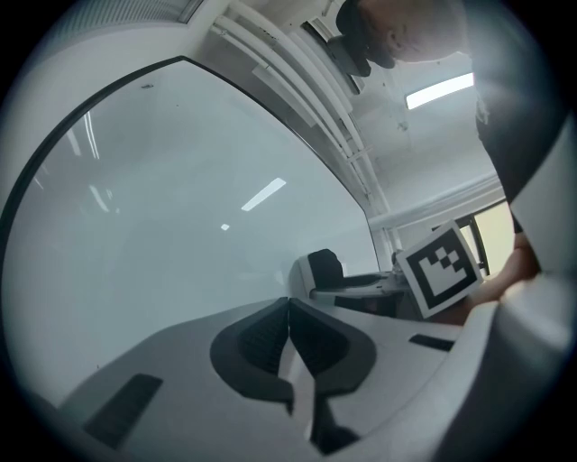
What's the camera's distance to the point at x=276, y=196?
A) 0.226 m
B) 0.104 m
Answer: A)
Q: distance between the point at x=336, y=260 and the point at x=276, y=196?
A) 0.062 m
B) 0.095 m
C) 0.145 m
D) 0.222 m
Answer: C)
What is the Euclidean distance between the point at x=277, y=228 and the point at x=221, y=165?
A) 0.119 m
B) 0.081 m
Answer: A)
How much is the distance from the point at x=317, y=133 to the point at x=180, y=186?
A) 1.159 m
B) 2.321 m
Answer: B)
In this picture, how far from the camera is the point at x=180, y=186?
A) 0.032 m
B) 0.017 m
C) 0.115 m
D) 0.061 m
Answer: C)
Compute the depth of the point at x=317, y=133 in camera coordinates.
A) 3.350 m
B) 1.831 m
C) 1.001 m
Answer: B)
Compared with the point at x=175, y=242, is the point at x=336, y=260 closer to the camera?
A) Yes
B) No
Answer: B)
